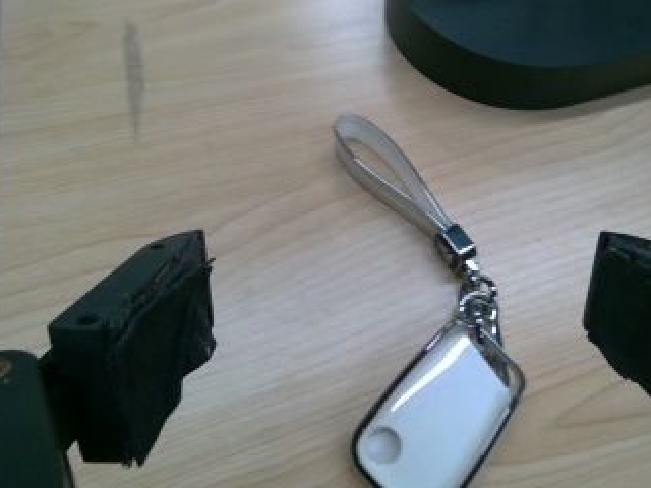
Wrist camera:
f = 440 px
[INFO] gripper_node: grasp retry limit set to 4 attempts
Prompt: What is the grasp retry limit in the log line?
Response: 4 attempts

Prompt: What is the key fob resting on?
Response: The key fob is resting on the tabletop.

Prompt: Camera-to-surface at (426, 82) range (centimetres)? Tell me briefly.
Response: 23.9 centimeters from the camera.

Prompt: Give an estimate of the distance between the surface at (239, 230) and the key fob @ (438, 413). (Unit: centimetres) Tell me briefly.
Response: Close to 11.5 centimeters.

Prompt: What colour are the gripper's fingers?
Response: Black

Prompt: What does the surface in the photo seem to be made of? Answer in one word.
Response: Wood

